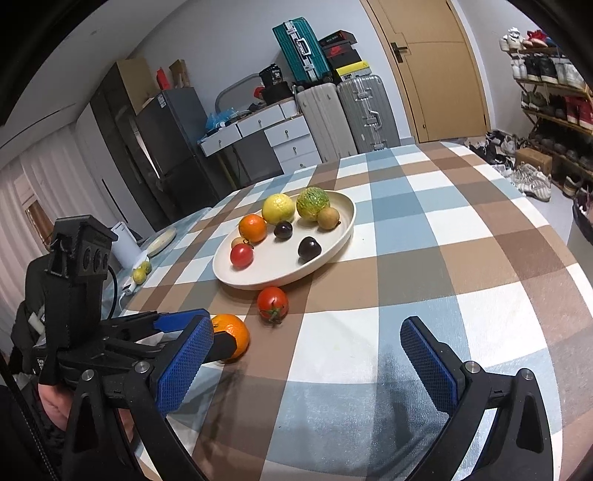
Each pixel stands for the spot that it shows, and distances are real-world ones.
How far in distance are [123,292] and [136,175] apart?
238.4 cm

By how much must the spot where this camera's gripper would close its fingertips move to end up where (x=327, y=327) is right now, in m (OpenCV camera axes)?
(0.016, 0.022, 0.049)

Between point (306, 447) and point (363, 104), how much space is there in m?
1.84

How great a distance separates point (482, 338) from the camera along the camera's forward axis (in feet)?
0.37

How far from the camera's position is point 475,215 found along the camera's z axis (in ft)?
0.68

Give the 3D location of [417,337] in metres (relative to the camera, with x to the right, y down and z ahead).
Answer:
(0.050, 0.037, 0.089)

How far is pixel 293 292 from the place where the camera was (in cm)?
22.5

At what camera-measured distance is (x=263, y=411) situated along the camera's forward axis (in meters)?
0.13

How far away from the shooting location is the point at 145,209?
2.48 m

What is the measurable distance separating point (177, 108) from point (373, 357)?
2.46 meters

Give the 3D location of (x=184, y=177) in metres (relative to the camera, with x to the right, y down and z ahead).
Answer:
(-1.270, -0.818, 2.001)

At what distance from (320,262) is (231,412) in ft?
0.51

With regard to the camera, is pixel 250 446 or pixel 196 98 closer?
pixel 250 446

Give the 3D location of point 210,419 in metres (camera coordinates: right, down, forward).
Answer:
(-0.078, 0.133, 0.137)

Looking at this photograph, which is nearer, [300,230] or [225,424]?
[225,424]

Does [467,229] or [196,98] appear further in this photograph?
[196,98]

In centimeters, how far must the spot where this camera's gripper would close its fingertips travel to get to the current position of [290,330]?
6.8

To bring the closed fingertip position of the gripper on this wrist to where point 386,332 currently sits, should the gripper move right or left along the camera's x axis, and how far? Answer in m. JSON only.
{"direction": "right", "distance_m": 0.058}

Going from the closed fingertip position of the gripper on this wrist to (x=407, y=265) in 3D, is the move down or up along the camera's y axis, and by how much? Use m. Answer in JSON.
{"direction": "up", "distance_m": 0.028}

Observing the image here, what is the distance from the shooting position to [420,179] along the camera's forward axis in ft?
1.04

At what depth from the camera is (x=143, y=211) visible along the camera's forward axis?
249.7 cm

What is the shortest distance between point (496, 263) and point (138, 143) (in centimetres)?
302.0

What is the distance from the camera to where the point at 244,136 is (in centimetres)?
169.4

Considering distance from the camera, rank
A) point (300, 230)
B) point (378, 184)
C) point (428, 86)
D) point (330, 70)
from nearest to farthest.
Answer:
1. point (300, 230)
2. point (378, 184)
3. point (330, 70)
4. point (428, 86)

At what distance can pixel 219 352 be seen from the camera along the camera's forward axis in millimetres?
138

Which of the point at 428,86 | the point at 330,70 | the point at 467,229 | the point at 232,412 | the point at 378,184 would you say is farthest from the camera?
the point at 428,86

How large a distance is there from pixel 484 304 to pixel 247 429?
200mm
